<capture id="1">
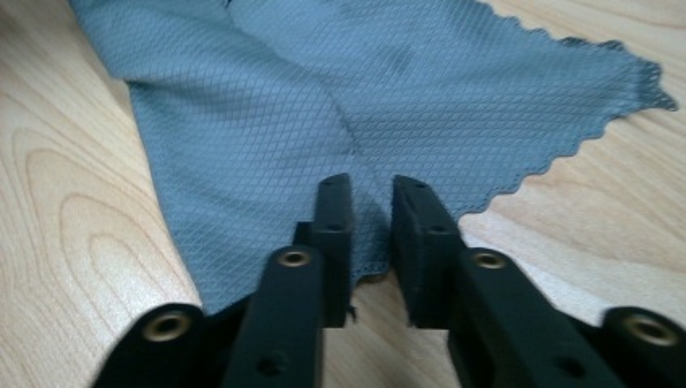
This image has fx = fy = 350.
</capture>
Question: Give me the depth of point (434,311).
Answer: 7.6 cm

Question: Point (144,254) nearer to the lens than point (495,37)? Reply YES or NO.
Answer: YES

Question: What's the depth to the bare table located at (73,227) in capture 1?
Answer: 12.2 cm

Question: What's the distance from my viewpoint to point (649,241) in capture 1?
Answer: 10.9 cm

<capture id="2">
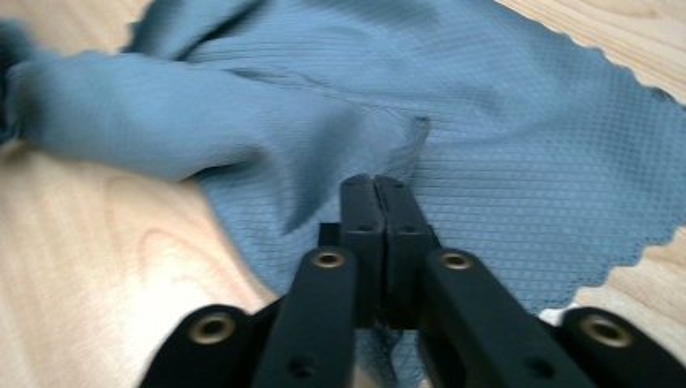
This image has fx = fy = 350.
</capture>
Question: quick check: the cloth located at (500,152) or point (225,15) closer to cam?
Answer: the cloth located at (500,152)

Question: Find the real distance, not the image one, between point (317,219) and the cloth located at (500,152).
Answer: 6.0 cm

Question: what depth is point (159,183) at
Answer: 13.1 cm

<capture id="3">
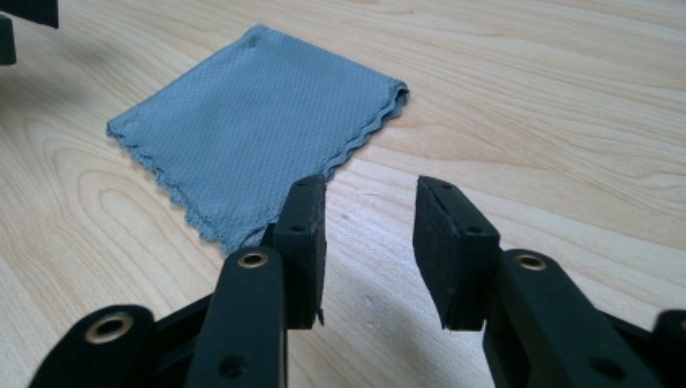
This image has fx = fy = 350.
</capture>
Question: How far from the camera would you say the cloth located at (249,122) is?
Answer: 19.3 cm

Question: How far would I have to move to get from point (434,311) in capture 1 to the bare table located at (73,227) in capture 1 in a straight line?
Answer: 12.4 cm

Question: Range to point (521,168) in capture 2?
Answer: 10.6 cm

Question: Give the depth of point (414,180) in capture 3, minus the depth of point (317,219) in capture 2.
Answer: 5.9 cm

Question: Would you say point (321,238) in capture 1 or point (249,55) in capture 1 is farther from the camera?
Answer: point (249,55) in capture 1

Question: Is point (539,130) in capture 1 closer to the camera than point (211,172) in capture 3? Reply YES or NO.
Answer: YES

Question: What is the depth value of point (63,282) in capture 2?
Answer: 11.5 cm

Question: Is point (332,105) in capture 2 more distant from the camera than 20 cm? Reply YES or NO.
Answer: NO

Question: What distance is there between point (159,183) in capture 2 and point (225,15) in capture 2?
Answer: 8.1 cm

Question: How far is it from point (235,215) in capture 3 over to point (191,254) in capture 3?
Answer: 2.4 cm

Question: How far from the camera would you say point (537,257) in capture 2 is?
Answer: 9.5 cm

